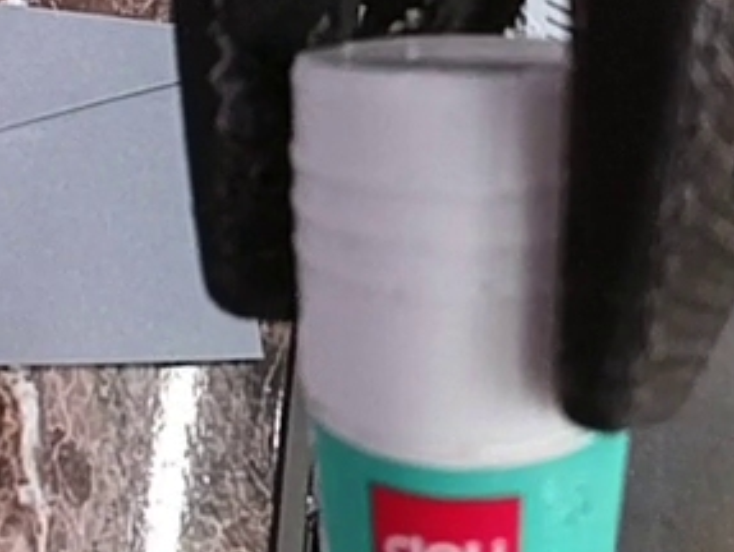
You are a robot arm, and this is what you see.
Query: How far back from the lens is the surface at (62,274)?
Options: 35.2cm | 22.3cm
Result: 22.3cm
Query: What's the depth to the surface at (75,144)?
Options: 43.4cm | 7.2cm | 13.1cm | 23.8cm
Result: 23.8cm
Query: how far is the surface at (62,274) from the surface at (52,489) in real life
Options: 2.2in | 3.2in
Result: 2.2in
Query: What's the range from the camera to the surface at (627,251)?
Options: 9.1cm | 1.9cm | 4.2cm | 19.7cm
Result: 4.2cm
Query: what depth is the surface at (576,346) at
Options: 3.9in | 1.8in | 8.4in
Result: 1.8in
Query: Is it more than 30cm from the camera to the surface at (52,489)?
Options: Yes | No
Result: No
